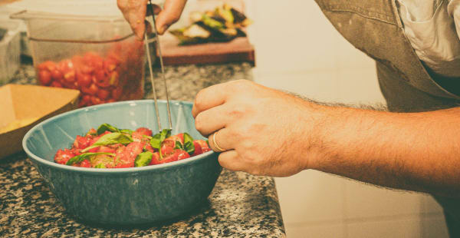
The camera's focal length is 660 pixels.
By my estimate, the tomato salad is 721 millimetres from the camera.
The actual distance between the blue ceramic bowl at (122,183) and the tomato salad at (128,148) is close to 66 millimetres.
Seen from the camera, the clear plastic container at (86,55) lies at a depth of 995 millimetres.
